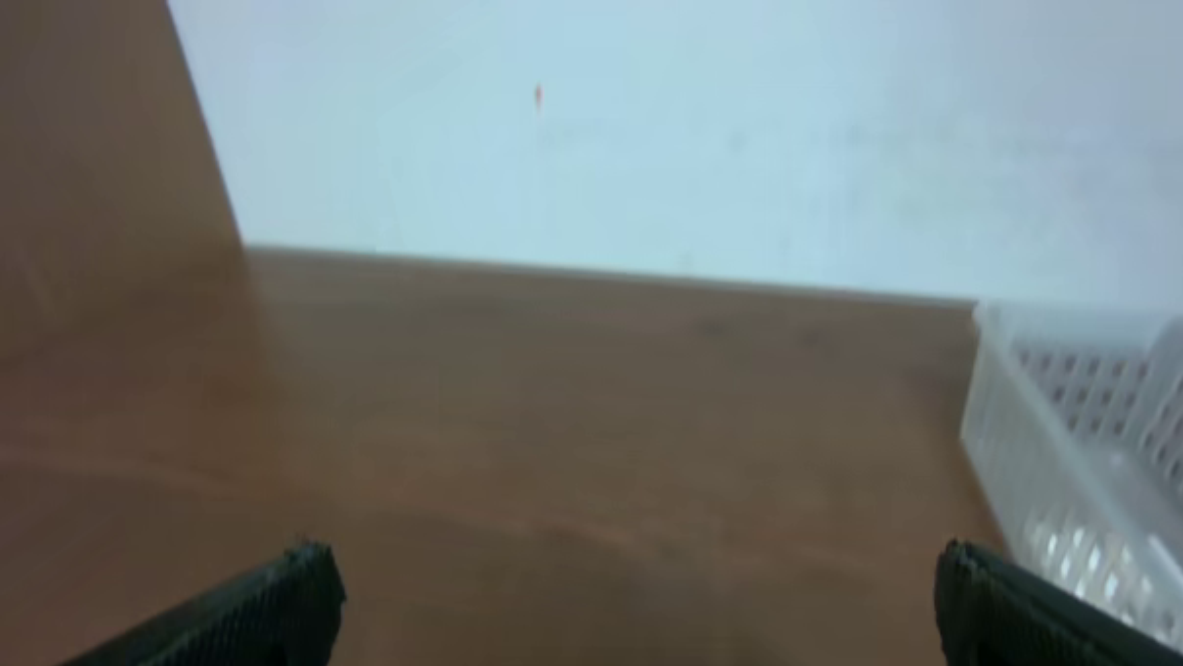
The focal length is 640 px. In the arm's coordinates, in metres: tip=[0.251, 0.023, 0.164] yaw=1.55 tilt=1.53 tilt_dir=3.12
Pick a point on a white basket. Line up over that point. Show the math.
White basket: at (1107, 433)
Going straight down, the gripper lands: below the image
Gap right in the image ~ 0.301 m
Gap up in the image ~ 0.255 m
Image right, in the arm's axes = (cos(yaw), sin(yaw)) = (cos(1.55), sin(1.55)) = (0.021, 1.000)
Image up, in the arm's axes = (-sin(yaw), cos(yaw)) = (-1.000, 0.021)
Move = gap right * image right + gap up * image up = 0.301 * (0.021, 1.000) + 0.255 * (-1.000, 0.021) = (-0.249, 0.306) m
Goal = tip + move = (0.251, 0.023) + (-0.249, 0.306) = (0.002, 0.329) m
Length of the move = sqrt((-0.249)**2 + 0.306**2) = 0.395 m
Lined up already (within 0.02 m)? 0.395 >= 0.02, so no
